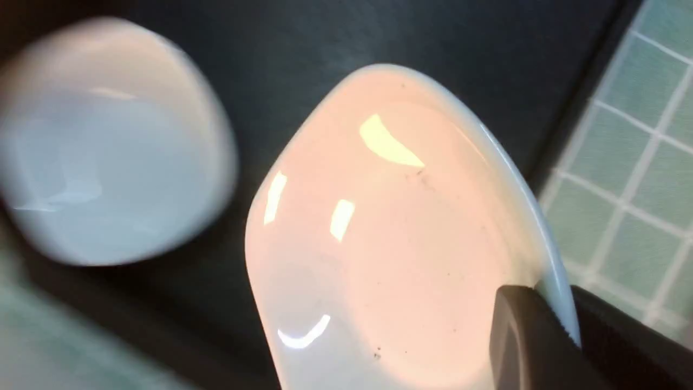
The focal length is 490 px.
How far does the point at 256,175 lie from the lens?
0.311 metres

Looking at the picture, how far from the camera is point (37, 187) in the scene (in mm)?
296

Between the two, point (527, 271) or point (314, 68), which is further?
point (314, 68)

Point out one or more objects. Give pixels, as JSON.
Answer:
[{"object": "dish", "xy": [390, 233]}]

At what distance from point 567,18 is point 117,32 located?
0.268 metres

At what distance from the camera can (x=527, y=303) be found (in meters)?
0.106

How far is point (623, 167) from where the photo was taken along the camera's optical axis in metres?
0.294

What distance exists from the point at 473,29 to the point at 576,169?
10.6 centimetres

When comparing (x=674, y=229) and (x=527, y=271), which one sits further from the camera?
(x=674, y=229)

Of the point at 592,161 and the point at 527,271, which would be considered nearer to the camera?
the point at 527,271

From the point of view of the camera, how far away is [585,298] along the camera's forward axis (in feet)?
0.362

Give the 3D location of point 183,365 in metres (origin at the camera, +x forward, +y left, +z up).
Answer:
(0.296, 0.100, -0.099)

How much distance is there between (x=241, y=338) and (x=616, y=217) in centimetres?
23.8

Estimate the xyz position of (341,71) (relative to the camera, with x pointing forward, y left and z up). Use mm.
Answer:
(309, 4, 82)

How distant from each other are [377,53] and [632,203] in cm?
17.8

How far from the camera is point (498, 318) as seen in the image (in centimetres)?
11.2

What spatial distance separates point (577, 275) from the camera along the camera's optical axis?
0.292 m

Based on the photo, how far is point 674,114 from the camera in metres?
0.294
